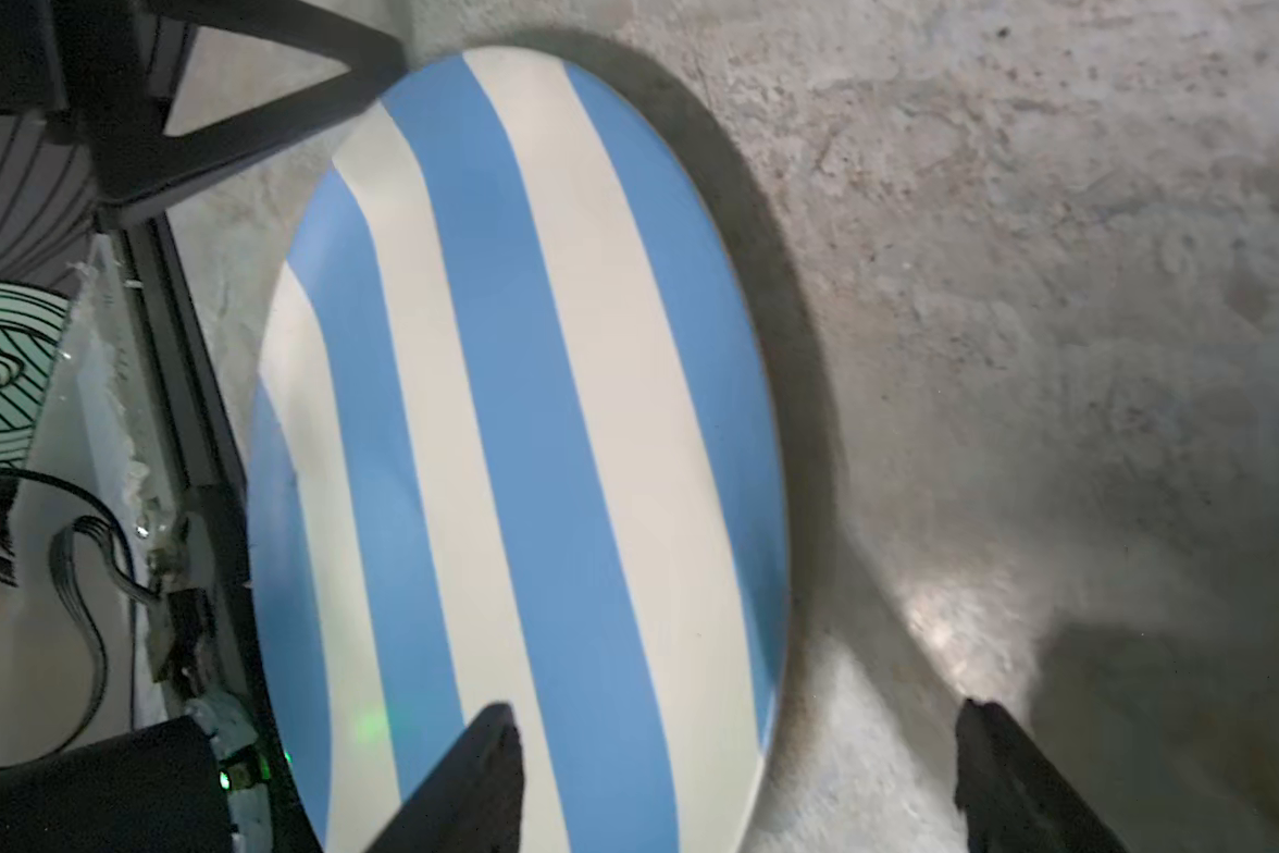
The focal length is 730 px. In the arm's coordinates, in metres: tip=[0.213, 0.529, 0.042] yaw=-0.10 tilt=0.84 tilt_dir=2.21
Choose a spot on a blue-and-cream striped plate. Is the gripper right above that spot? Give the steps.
Blue-and-cream striped plate: pixel (521, 485)
Spot straight below the gripper: (840, 681)
Error right in the image ≈ -0.078 m
Error up in the image ≈ 0.025 m
Image right, in the arm's axes = (cos(yaw), sin(yaw)) = (cos(-0.10), sin(-0.10)) = (0.995, -0.100)
Image up, in the arm's axes = (-sin(yaw), cos(yaw)) = (0.100, 0.995)
Move = error right × image right + error up × image up = -0.078 × (0.995, -0.100) + 0.025 × (0.100, 0.995) = (-0.075, 0.033) m
Goal = tip + move = (0.213, 0.529) + (-0.075, 0.033) = (0.138, 0.562) m
Length of the move = √((-0.075)² + 0.033²) = 0.082 m
Lined up (within 0.02 m)? 0.082 ≥ 0.02, so no
